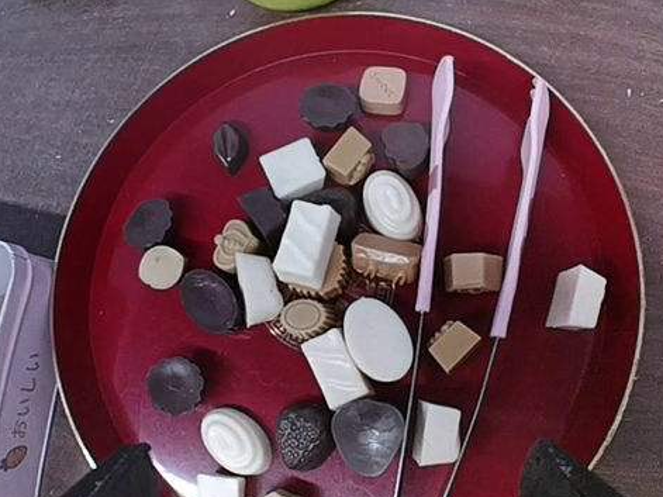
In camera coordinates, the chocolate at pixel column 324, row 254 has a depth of 0.21 meters.
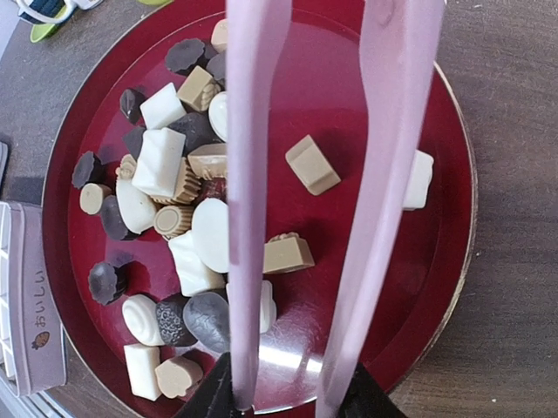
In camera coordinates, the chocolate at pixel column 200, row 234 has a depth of 0.15 meters.
